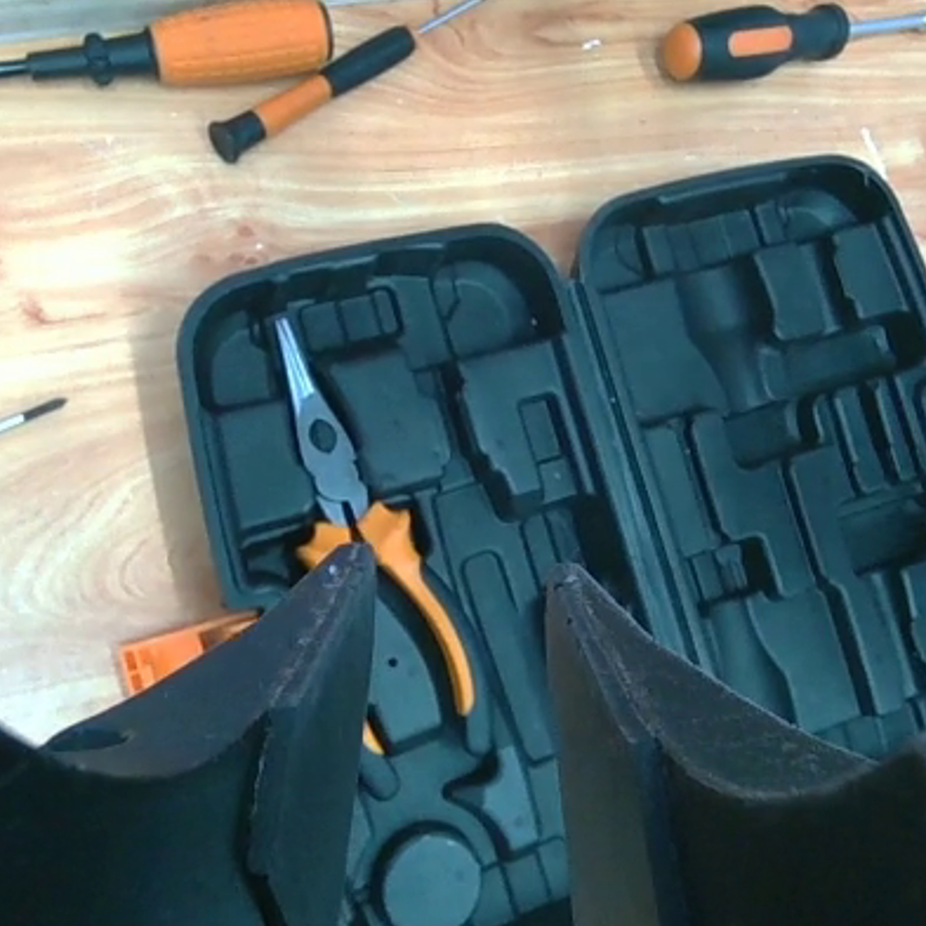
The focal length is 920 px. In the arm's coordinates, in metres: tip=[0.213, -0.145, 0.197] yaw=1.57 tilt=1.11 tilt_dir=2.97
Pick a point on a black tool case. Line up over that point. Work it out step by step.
Black tool case: at (712, 422)
Spot straight below the gripper: (288, 612)
Offset right in the image ≈ 0.154 m
Offset up in the image ≈ 0.078 m
Image right, in the arm's axes = (cos(yaw), sin(yaw)) = (cos(1.57), sin(1.57)) = (0.001, 1.000)
Image up, in the arm's axes = (-sin(yaw), cos(yaw)) = (-1.000, 0.001)
Move = offset right × image right + offset up × image up = 0.154 × (0.001, 1.000) + 0.078 × (-1.000, 0.001) = (-0.078, 0.154) m
Target = tip + move = (0.213, -0.145) + (-0.078, 0.154) = (0.135, 0.009) m
Length of the move = √((-0.078)² + 0.154²) = 0.173 m
Lined up before the move (within 0.02 m)? 0.173 ≥ 0.02, so no
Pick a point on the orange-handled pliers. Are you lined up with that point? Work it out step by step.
Orange-handled pliers: at (349, 521)
Spot straight below the gripper: (288, 612)
Offset right in the image ≈ 0.015 m
Offset up in the image ≈ 0.031 m
Image right, in the arm's axes = (cos(yaw), sin(yaw)) = (cos(1.57), sin(1.57)) = (0.001, 1.000)
Image up, in the arm's axes = (-sin(yaw), cos(yaw)) = (-1.000, 0.001)
Move = offset right × image right + offset up × image up = 0.015 × (0.001, 1.000) + 0.031 × (-1.000, 0.001) = (-0.031, 0.015) m
Target = tip + move = (0.213, -0.145) + (-0.031, 0.015) = (0.182, -0.130) m
Length of the move = √((-0.031)² + 0.015²) = 0.034 m
Lined up (within 0.02 m)? 0.034 ≥ 0.02, so no
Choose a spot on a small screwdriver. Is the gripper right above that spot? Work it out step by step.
Small screwdriver: at (366, 62)
Spot straight below the gripper: (288, 612)
Offset right in the image ≈ 0.013 m
Offset up in the image ≈ 0.208 m
Image right, in the arm's axes = (cos(yaw), sin(yaw)) = (cos(1.57), sin(1.57)) = (0.001, 1.000)
Image up, in the arm's axes = (-sin(yaw), cos(yaw)) = (-1.000, 0.001)
Move = offset right × image right + offset up × image up = 0.013 × (0.001, 1.000) + 0.208 × (-1.000, 0.001) = (-0.208, 0.013) m
Target = tip + move = (0.213, -0.145) + (-0.208, 0.013) = (0.005, -0.132) m
Length of the move = √((-0.208)² + 0.013²) = 0.208 m
Lined up (within 0.02 m)? 0.208 ≥ 0.02, so no
